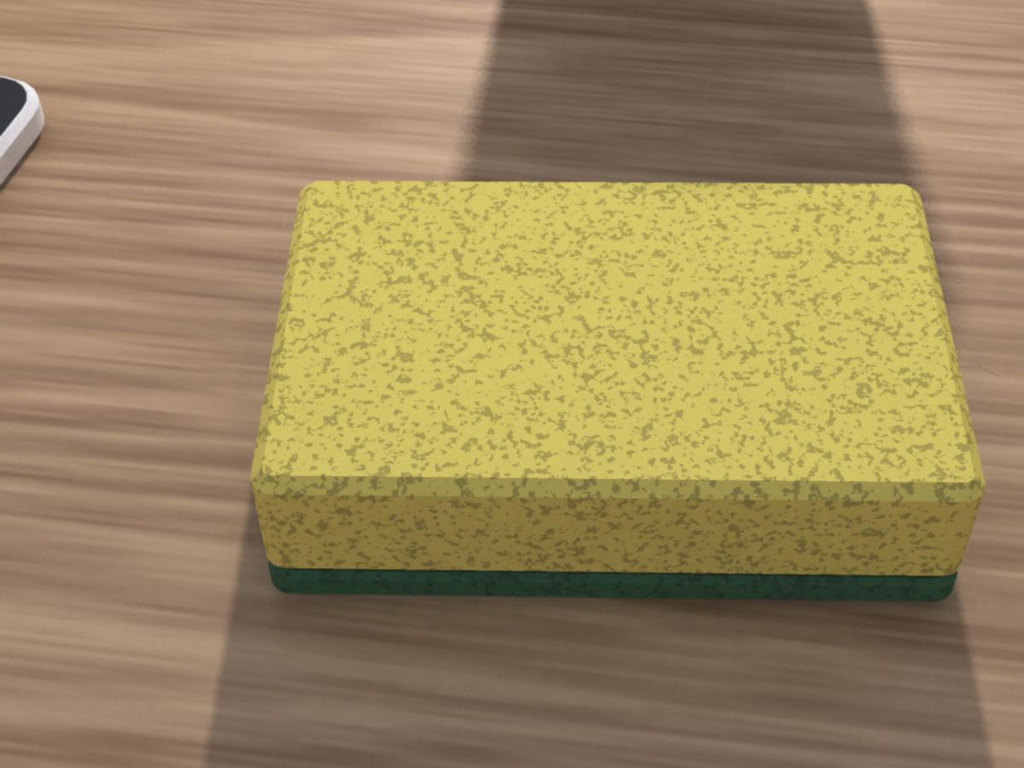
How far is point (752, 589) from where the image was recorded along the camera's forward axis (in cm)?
24.9

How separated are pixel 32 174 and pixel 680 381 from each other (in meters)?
0.154

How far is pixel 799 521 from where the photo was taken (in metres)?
0.236

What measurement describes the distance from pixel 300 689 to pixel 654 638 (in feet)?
0.181

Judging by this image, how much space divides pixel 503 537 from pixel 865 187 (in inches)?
3.63

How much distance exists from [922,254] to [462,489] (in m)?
0.090

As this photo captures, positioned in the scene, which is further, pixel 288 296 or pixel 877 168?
pixel 877 168

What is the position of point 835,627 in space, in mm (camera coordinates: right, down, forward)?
(51, 38, 249)

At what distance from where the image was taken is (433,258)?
26.6cm

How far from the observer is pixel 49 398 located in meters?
0.284

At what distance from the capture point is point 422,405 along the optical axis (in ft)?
0.799

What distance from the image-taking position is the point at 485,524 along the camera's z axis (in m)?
0.239

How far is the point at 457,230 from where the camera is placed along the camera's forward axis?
0.270 metres

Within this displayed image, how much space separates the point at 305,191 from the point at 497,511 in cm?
7.6

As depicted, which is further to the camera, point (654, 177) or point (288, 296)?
point (654, 177)

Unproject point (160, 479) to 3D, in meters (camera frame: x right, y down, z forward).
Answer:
(-0.060, 0.016, 0.271)

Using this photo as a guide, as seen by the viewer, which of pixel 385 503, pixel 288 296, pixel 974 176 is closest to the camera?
pixel 385 503

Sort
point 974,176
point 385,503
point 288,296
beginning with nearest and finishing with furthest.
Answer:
point 385,503, point 288,296, point 974,176

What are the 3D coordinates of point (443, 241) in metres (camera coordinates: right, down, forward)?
(-0.012, -0.024, 0.269)

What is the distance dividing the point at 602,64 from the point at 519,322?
11.3 cm

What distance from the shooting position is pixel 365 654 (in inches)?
9.72

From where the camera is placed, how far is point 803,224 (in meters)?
0.270
